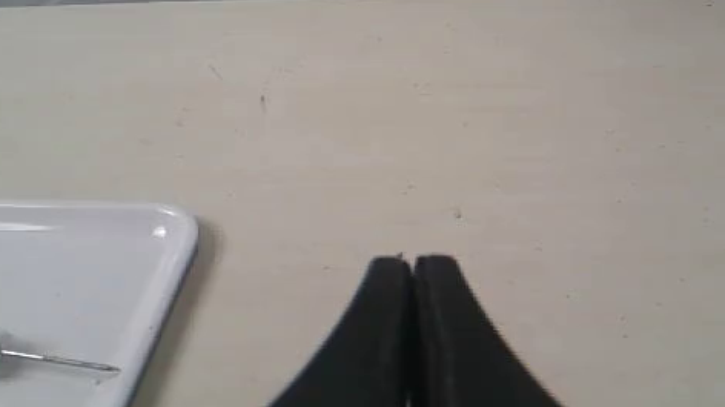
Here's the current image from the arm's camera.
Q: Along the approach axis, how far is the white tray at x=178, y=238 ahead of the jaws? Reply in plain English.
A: Roughly 24.9 centimetres ahead of the tips.
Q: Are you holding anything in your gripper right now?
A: No, nothing can be seen held in my gripper.
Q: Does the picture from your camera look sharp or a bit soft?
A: A bit soft
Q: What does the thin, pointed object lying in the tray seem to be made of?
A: Shiny metal
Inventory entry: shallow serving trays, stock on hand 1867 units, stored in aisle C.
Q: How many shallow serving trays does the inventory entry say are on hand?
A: The entry lists 1867 units on hand.
